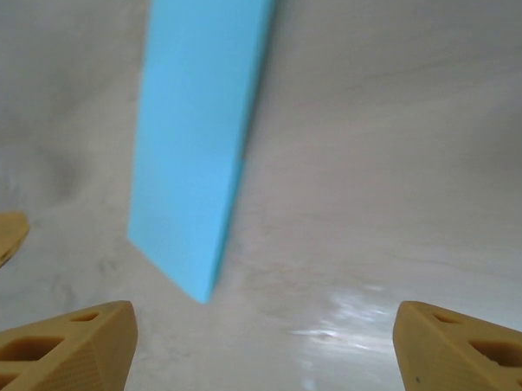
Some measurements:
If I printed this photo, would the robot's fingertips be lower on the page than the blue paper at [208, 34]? Yes.
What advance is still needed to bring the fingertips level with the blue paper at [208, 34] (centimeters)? Along the gripper's pointing direction, the blue paper at [208, 34] lies ahead of the fingertips by 15.5 cm.
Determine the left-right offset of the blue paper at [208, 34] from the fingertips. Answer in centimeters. The lateral offset of the blue paper at [208, 34] from the gripper fingertips is 3.5 cm left.
